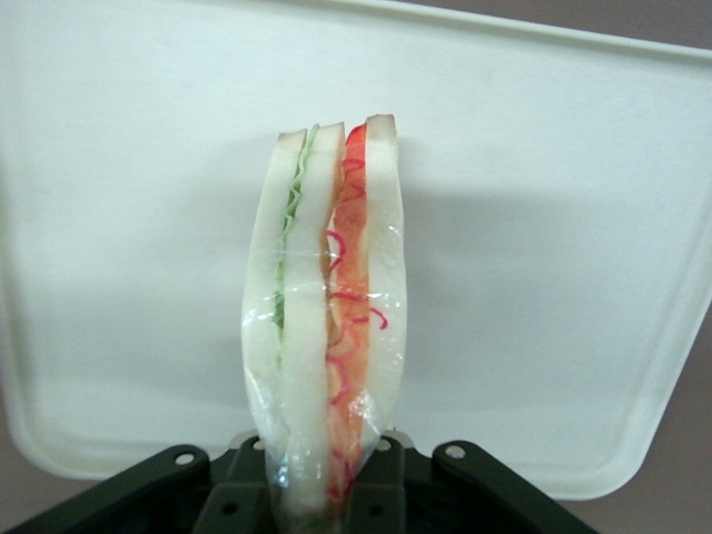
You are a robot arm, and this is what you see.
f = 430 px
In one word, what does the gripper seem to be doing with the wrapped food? Grasping
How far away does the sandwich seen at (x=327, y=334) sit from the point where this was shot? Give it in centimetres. It's about 11.0 cm away.
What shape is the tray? Rectangular with rounded corners
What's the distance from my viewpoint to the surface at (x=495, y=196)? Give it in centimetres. 22.0 cm, roughly.
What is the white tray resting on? The white tray is resting on a plain greyish-brown surface.
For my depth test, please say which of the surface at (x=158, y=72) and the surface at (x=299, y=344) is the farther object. The surface at (x=158, y=72) is the more distant one.
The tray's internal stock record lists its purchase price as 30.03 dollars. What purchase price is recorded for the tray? 30.03 dollars
